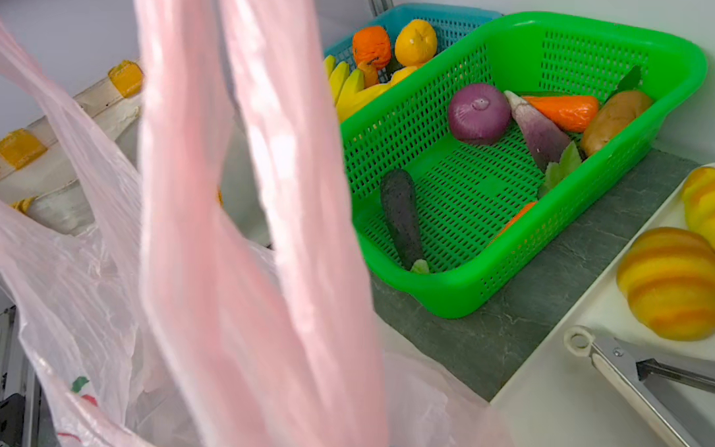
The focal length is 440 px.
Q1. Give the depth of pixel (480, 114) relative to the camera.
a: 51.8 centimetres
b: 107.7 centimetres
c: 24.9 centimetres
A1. a

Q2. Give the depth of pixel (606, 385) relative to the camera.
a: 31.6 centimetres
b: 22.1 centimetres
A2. a

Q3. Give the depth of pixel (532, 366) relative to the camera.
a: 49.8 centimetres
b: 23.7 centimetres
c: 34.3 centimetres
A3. c

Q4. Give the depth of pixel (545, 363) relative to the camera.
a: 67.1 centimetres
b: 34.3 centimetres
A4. b

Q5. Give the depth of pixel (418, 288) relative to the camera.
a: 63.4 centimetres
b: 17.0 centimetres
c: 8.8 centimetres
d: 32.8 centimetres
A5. d

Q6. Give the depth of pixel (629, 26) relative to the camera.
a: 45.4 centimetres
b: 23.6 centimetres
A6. a

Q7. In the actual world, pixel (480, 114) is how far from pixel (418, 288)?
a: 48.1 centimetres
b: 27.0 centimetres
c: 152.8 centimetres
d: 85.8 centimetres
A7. b

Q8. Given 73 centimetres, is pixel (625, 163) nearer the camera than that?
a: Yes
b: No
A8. a

